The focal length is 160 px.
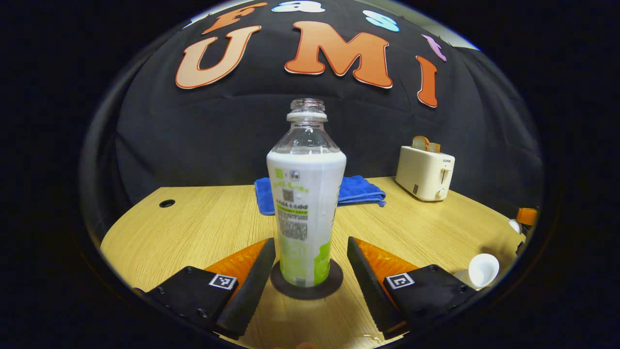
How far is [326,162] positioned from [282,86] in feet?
1.23

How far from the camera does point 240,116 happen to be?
0.35 metres

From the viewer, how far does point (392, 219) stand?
261mm

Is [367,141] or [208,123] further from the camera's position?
[367,141]

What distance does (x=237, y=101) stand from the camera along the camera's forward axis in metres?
0.33

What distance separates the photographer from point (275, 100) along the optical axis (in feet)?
1.17

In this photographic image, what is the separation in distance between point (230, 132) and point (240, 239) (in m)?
0.31

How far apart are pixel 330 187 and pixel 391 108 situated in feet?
1.52

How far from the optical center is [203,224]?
9.08 inches

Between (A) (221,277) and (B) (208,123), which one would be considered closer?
(A) (221,277)

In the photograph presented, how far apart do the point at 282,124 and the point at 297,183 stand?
1.137ft

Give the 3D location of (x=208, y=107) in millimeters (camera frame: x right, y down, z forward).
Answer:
(-280, -218, 312)

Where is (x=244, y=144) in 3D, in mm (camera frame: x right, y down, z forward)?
(-181, -106, 389)

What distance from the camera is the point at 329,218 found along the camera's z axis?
112 millimetres

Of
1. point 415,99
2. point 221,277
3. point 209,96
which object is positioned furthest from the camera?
point 415,99

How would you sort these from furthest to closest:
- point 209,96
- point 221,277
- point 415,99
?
1. point 415,99
2. point 209,96
3. point 221,277

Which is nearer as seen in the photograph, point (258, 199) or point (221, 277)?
point (221, 277)

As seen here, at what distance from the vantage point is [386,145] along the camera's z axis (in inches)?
17.92

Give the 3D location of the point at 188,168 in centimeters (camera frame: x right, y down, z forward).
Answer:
(-37.7, -3.5, 36.6)

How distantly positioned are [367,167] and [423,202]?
0.22 meters

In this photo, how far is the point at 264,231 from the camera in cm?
23.3

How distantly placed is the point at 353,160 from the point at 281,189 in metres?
0.38

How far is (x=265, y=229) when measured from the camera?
23.8 centimetres
